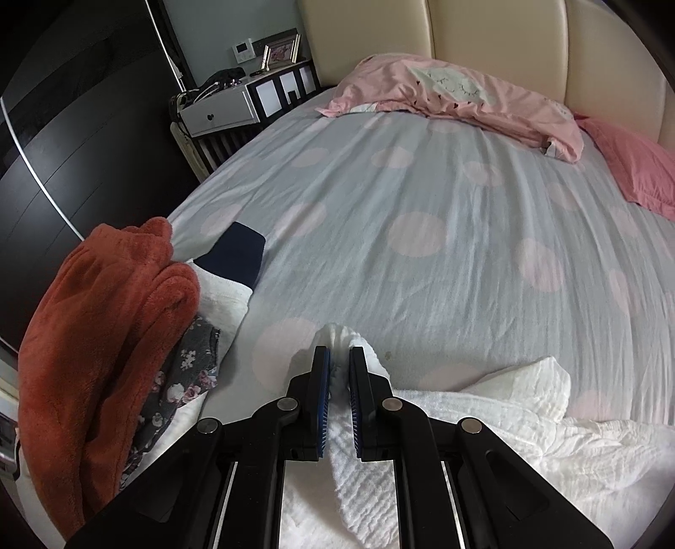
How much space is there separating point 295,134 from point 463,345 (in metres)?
0.545

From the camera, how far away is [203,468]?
45 mm

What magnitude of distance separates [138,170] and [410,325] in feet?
4.693

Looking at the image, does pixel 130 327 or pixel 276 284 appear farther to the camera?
pixel 276 284

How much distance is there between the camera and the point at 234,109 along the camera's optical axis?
2.252 ft

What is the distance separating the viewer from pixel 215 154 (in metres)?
1.048

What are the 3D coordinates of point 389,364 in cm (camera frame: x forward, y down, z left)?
(20.1, 6.5, -4.2)

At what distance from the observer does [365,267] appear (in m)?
0.262

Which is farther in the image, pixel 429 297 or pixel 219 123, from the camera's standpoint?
pixel 219 123

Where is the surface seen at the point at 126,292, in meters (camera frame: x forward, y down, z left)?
(0.157, 0.006, 0.169)

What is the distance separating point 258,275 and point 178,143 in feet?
4.103

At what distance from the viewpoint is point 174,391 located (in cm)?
15.8

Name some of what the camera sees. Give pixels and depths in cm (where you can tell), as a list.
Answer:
- cream headboard (506, 38)
- white cloth (527, 430)
- nightstand (220, 110): 71.0 cm
- orange blanket (93, 338)
- bed (422, 220): 28.5 cm

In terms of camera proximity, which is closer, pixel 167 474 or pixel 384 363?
pixel 167 474

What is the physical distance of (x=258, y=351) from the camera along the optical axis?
0.231 meters

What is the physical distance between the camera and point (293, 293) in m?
0.262

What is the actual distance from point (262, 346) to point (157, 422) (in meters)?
0.124

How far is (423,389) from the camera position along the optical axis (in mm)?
183
